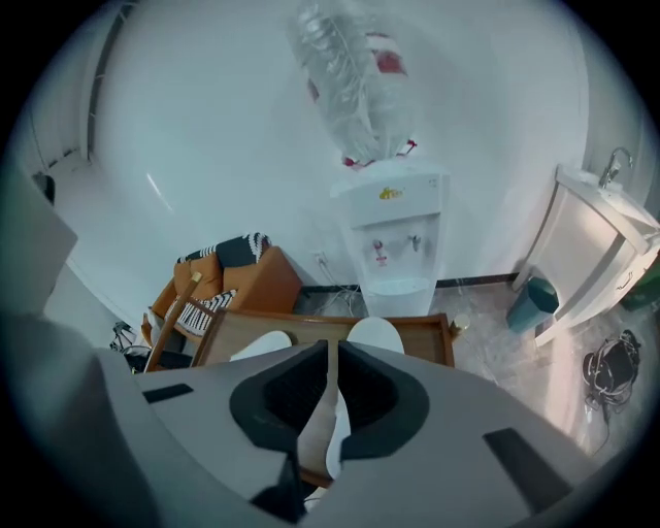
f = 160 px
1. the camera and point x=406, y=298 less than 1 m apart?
Yes.
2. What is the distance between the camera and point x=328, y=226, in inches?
30.7 in.
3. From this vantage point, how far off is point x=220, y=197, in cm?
76.4 cm.
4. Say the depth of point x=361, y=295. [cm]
107.3 cm.
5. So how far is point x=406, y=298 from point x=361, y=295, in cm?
51.2 cm.
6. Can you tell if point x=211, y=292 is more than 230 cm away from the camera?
No.
